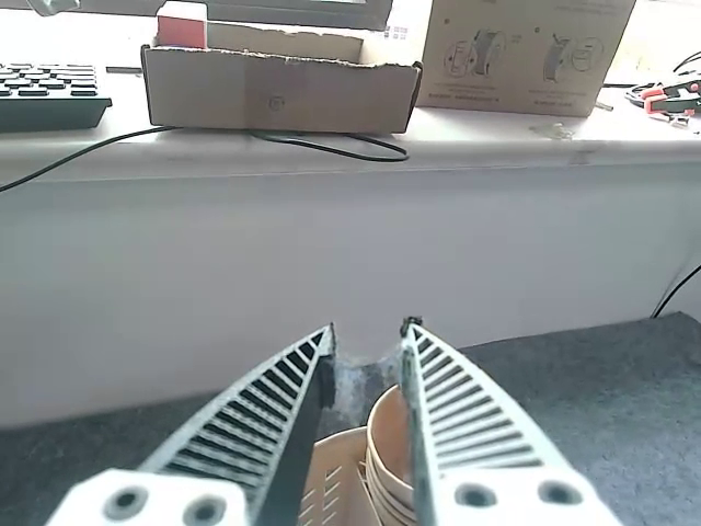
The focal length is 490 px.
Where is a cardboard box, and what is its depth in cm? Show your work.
Position in the image: (278, 83)
Endpoints: (144, 72), (419, 83)
Size in pixels = √((419 − 144)² + (83 − 72)²) = 275 px
True size ≈ 18.1 cm
Depth = focal length × true size ÷ size in pixels = 490 × 18.1 ÷ 275 = 32.3 cm
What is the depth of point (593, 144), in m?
0.437
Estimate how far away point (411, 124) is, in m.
0.407
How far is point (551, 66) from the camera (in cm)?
44.4
